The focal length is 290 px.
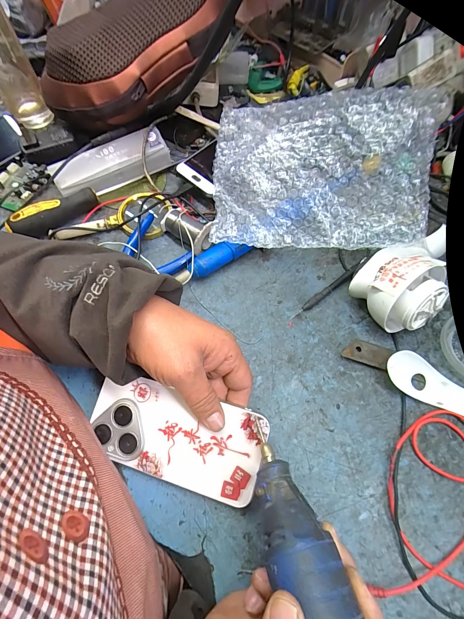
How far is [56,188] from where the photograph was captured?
40.1 cm

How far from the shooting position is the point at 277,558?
0.579 ft

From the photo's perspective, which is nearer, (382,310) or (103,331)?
(103,331)

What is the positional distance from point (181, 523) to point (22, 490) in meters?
0.154

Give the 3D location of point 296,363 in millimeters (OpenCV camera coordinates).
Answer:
(69, 57, 314)

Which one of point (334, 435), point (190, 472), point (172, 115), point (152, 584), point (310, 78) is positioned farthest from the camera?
point (310, 78)

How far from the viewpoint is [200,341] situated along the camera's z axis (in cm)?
23.8

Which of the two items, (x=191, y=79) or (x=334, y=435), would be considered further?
(x=191, y=79)

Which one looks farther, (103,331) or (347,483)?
(347,483)

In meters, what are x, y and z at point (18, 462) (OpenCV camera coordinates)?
(-0.111, 0.079, 0.152)

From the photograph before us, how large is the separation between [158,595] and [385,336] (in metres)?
0.304

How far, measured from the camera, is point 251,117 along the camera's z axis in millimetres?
355

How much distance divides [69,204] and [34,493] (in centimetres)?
34.1

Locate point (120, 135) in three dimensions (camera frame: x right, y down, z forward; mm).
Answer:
(-154, -240, 405)

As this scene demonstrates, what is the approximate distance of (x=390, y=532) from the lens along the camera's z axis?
25.3cm

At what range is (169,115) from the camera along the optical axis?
42.5 cm

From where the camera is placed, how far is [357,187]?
30.8cm

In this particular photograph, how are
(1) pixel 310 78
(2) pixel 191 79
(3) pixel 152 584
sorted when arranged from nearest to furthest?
(3) pixel 152 584 < (2) pixel 191 79 < (1) pixel 310 78

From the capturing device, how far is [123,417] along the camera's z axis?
0.267 metres

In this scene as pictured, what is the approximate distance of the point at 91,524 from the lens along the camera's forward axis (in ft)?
0.544

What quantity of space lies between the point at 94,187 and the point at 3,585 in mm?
405

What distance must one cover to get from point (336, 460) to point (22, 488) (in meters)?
0.247

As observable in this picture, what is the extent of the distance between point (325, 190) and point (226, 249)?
125 mm
